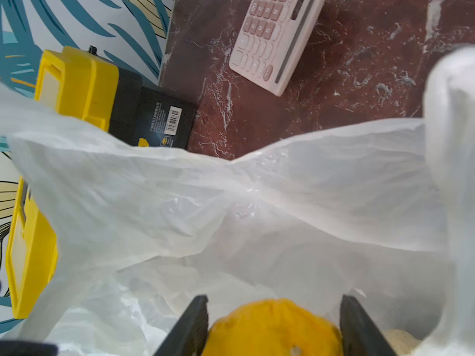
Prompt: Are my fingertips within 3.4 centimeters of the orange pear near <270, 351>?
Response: yes

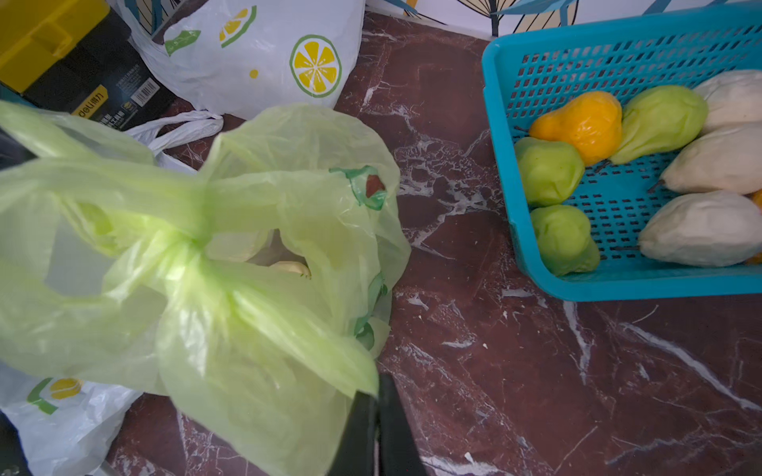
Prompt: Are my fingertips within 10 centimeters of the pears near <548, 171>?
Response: no

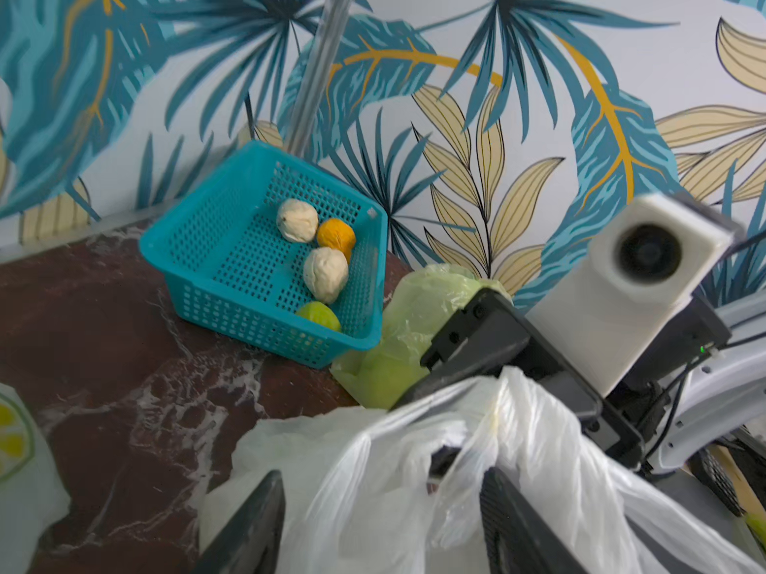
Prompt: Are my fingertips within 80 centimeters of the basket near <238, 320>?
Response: yes

